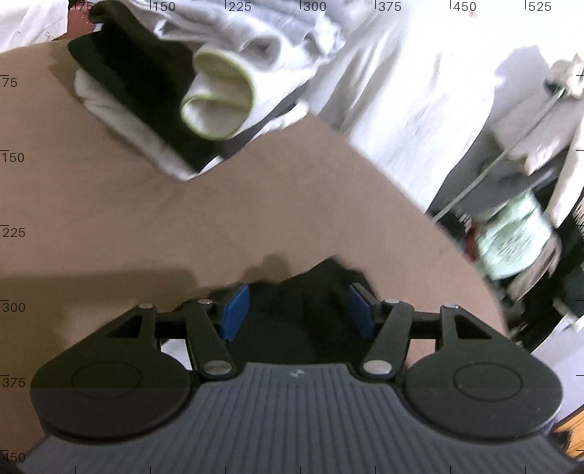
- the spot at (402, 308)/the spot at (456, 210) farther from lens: the spot at (456, 210)
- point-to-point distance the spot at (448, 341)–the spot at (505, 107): 1638 mm
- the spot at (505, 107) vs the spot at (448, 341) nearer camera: the spot at (448, 341)
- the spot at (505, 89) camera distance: 990 mm
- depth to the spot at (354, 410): 49 mm
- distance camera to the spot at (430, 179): 960 mm
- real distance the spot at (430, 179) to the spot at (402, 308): 1022 mm
